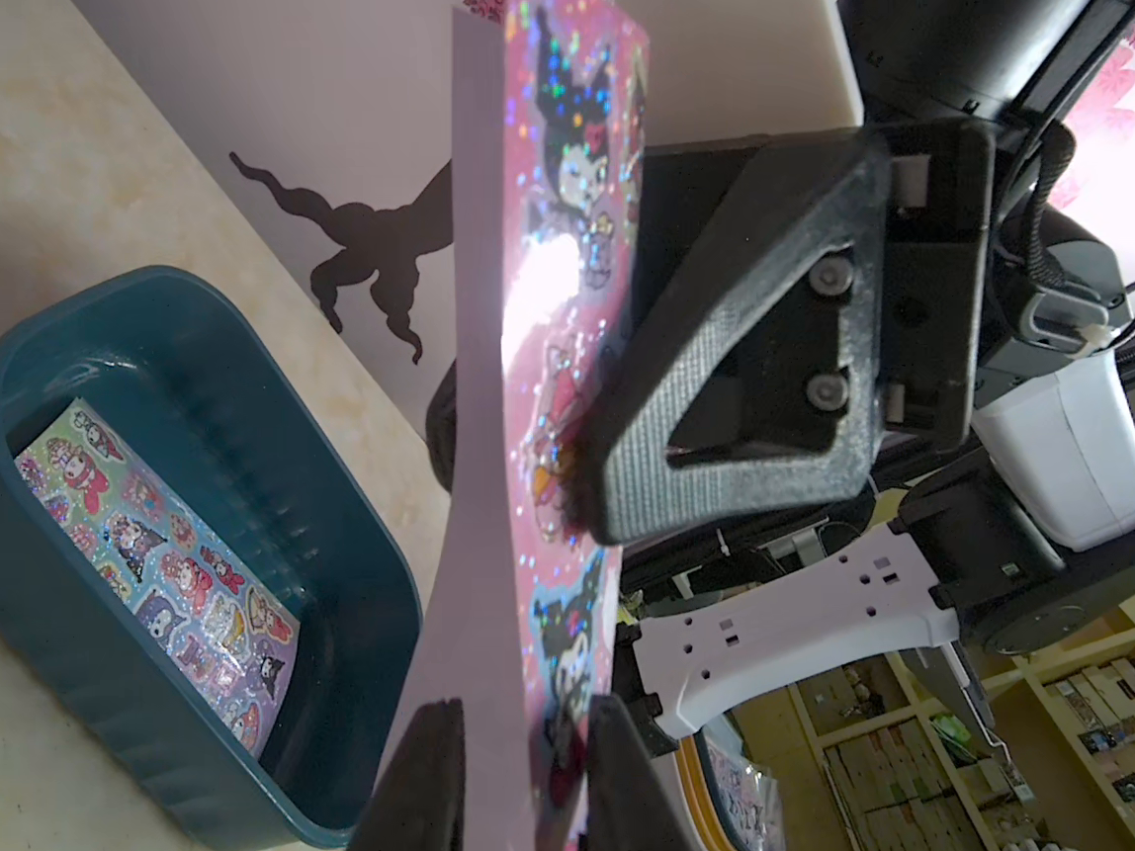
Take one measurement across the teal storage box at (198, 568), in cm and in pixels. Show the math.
Actual span ≈ 16.7 cm
Opposite edges: (55, 691), (335, 452)
Span in pixels = √((335 − 55)² + (691 − 452)²) = 368 px
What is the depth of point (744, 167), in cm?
12.4
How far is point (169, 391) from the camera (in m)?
0.363
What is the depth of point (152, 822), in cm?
27.1
